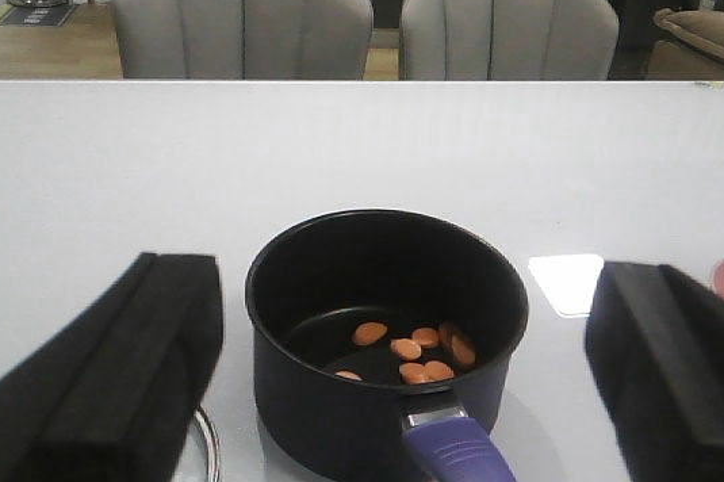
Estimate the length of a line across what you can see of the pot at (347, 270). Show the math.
Actual size ≈ 14.3 cm
Opposite edges: (254, 355), (508, 357)
Apparent size = √((508 − 254)² + (357 − 355)²) = 254 px
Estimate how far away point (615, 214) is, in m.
0.676
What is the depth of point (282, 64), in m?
1.347
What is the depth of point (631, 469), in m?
0.088
